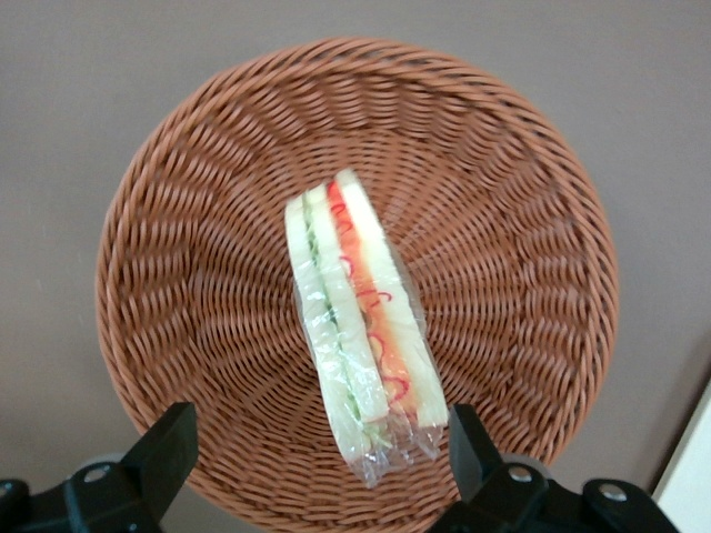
1. Which is closer: the basket at pixel (x=199, y=222), the sandwich at pixel (x=362, y=321)?
the sandwich
2. Of pixel (x=470, y=513) and pixel (x=83, y=173), which has the smaller depth?
pixel (x=470, y=513)
3. Please determine whether pixel (x=99, y=152) is closer to the camera than pixel (x=357, y=49). Reply YES or NO.
NO
4. What is the distance between the camera and pixel (x=521, y=173)? Use cm.
23.9 cm
